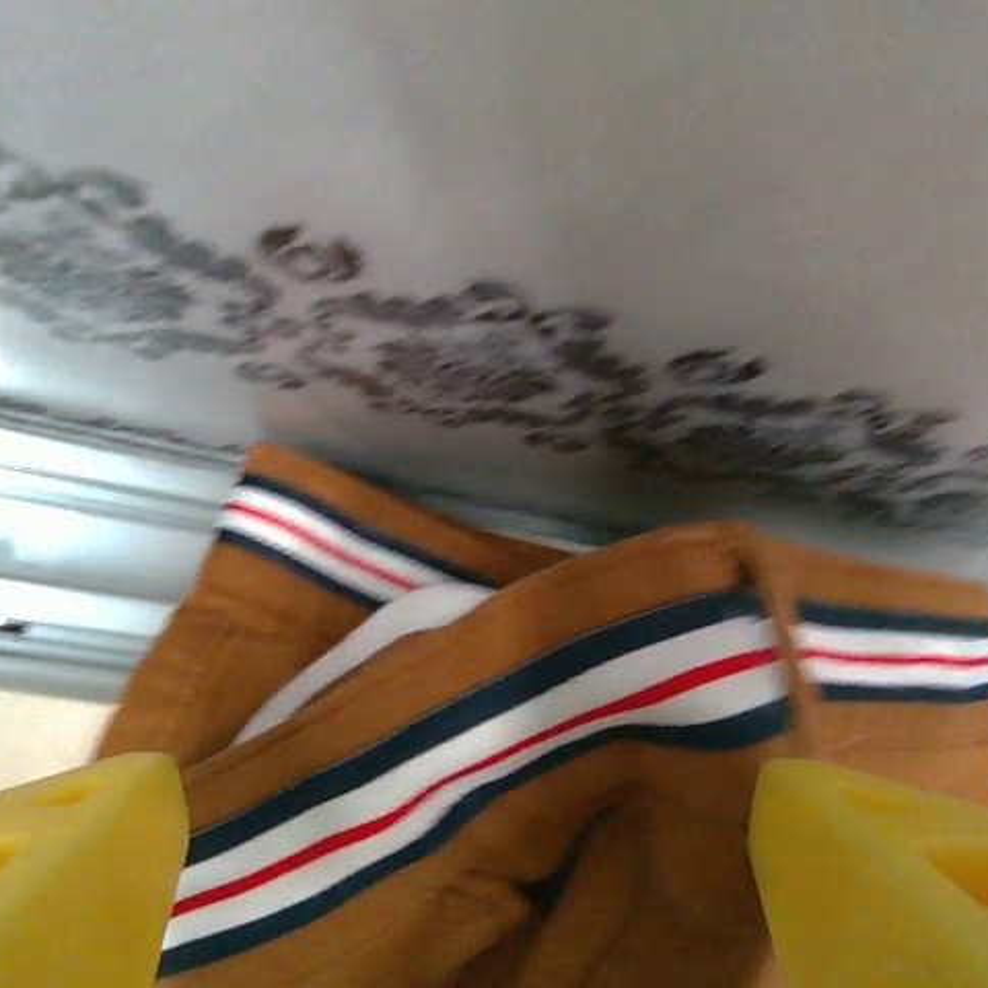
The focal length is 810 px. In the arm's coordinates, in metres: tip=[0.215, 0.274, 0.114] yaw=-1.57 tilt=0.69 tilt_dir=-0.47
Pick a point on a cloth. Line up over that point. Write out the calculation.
Cloth: at (509, 801)
Spot straight below the gripper: (343, 725)
Offset right in the image ≈ 0.031 m
Offset up in the image ≈ -0.014 m
Image right, in the arm's axes = (cos(yaw), sin(yaw)) = (cos(-1.57), sin(-1.57)) = (0.001, -1.000)
Image up, in the arm's axes = (-sin(yaw), cos(yaw)) = (1.000, 0.001)
Move = offset right × image right + offset up × image up = 0.031 × (0.001, -1.000) + (-0.014) × (1.000, 0.001) = (-0.014, -0.031) m
New position = tip + move = (0.215, 0.274) + (-0.014, -0.031) = (0.201, 0.243) m
Distance to move = √((-0.014)² + (-0.031)²) = 0.034 m
Lined up already (within 0.02 m)? 0.034 ≥ 0.02, so no
